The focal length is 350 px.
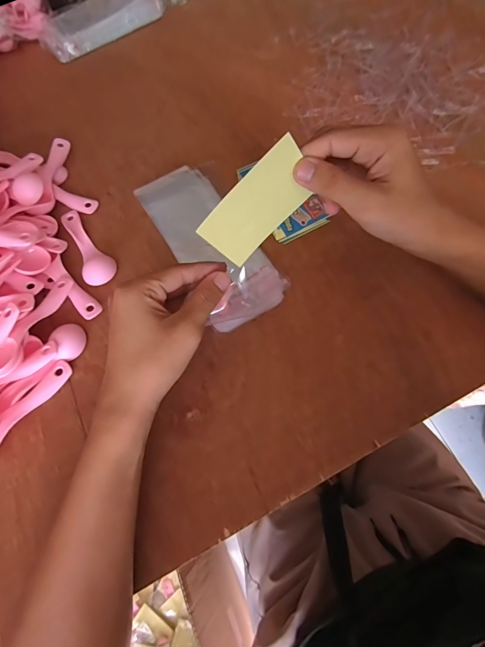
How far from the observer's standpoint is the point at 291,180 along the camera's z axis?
0.842 ft

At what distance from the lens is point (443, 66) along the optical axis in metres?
0.485

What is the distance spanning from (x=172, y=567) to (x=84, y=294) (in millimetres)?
258

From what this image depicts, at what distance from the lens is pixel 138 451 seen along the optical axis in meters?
0.257

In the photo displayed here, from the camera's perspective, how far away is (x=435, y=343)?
0.340m

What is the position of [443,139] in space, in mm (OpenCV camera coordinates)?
(252, -231, 428)

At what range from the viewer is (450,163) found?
41.6cm

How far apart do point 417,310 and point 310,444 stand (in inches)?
6.59

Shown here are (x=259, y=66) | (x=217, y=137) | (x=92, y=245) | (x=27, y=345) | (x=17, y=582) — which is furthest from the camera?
(x=259, y=66)

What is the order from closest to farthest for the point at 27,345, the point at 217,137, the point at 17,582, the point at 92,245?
the point at 17,582 → the point at 27,345 → the point at 92,245 → the point at 217,137

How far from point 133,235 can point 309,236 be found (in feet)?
0.661

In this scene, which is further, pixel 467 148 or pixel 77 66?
pixel 77 66

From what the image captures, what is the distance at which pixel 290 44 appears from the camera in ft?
1.719

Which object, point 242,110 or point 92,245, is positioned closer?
point 92,245

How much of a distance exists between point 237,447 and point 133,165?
0.362 m

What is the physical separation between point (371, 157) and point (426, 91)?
1.116 ft

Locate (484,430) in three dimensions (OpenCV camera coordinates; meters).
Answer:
(0.808, 0.351, 1.231)

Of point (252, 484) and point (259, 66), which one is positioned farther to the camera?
point (259, 66)

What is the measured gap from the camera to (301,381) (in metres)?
0.332

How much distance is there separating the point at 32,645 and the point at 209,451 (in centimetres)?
15.3

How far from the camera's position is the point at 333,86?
476mm

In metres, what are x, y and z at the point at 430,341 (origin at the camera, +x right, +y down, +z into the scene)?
(0.178, 0.015, 0.341)

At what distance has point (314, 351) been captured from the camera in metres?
0.341
